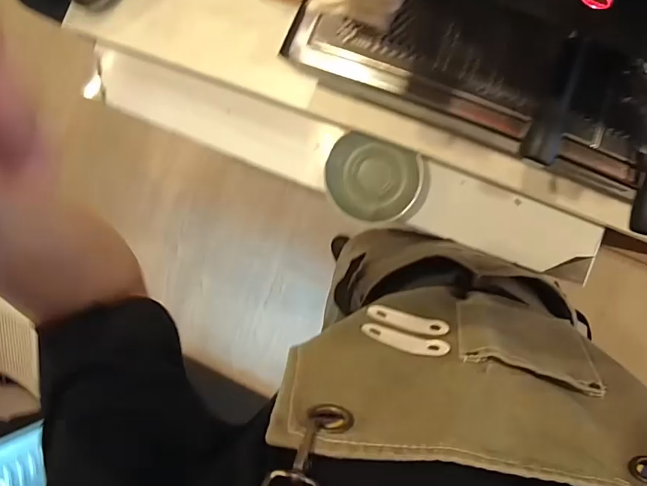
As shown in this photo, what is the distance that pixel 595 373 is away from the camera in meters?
0.295

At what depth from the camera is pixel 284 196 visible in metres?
1.576

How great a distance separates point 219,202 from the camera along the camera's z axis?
163.3 cm

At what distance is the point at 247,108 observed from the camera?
0.736 metres

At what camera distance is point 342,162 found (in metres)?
0.659

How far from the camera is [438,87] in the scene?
1.472 ft

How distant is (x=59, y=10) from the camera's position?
71.5cm

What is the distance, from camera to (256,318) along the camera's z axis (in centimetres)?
165.7

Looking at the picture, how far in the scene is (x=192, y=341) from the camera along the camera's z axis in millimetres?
1739
